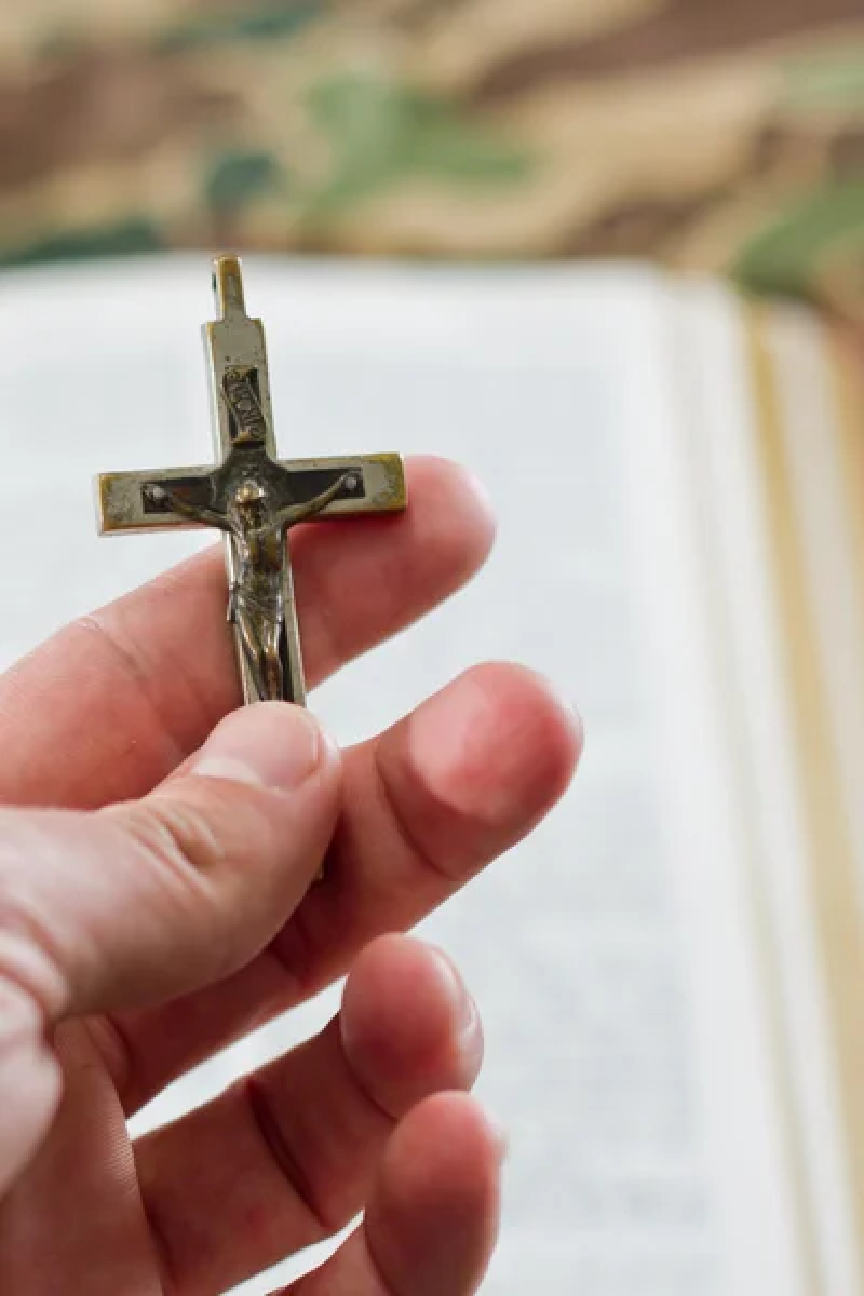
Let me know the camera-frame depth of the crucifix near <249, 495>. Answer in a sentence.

That's 26.5 centimeters.

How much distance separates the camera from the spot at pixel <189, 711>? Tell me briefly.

Somewhere near 27.5 centimeters.

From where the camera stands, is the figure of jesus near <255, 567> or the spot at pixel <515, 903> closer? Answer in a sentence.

The figure of jesus near <255, 567> is closer.

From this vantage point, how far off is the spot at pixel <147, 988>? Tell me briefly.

23.1 centimeters or so.

